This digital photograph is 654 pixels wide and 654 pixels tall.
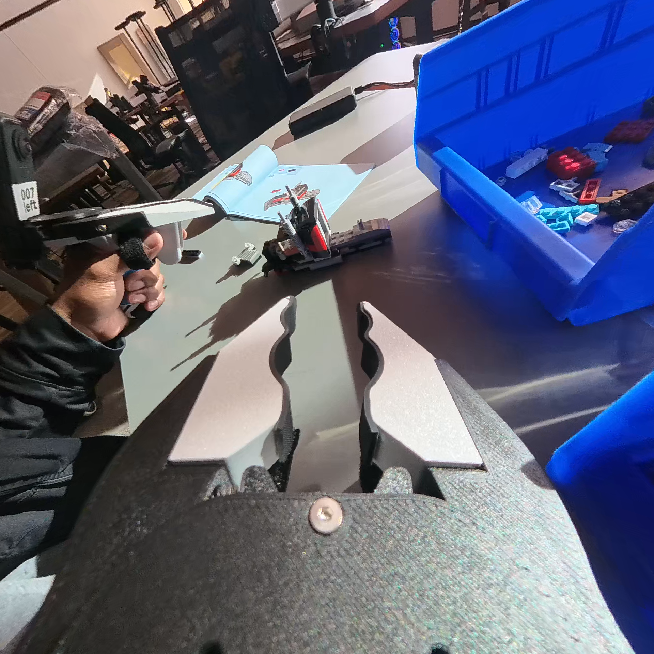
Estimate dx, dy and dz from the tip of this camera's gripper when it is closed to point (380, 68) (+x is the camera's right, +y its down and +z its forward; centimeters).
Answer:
(11.2, -52.0, 41.5)

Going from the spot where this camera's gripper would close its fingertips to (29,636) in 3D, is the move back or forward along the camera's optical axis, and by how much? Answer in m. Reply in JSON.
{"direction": "back", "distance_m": 0.113}

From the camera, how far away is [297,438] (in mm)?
179

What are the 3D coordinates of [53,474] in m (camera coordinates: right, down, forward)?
(-0.217, 0.118, 0.218)

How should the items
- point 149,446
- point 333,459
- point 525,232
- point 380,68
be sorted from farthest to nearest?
point 380,68 → point 333,459 → point 525,232 → point 149,446

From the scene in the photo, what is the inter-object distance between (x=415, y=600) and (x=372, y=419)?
0.119 ft

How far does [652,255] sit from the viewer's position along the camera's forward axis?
0.104m

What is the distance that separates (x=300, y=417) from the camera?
186mm

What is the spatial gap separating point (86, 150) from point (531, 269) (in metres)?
1.865

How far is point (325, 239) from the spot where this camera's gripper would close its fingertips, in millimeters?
111

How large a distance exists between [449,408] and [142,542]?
0.074 m

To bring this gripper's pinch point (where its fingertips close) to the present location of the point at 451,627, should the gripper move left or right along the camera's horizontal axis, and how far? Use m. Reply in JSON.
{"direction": "right", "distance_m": 0.019}

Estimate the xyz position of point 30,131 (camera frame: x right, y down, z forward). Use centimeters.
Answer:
(-124.4, -82.1, 115.1)

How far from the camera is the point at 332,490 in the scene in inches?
6.06

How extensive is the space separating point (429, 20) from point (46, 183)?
72.33 inches

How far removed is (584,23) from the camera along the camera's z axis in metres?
0.201

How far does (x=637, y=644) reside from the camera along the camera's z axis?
9.3cm

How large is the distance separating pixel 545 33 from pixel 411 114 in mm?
213

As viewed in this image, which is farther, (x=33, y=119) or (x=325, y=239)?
(x=33, y=119)

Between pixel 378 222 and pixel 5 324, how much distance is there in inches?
99.22

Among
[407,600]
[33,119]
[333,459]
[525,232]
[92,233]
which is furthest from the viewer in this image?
[33,119]

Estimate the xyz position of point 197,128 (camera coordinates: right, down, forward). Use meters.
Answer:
(-2.285, -3.494, 4.824)

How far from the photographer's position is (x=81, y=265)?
272mm

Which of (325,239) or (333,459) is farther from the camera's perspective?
(325,239)

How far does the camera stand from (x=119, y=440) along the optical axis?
0.754 feet

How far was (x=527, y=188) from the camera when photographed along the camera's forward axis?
227 mm

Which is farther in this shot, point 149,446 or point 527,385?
point 527,385
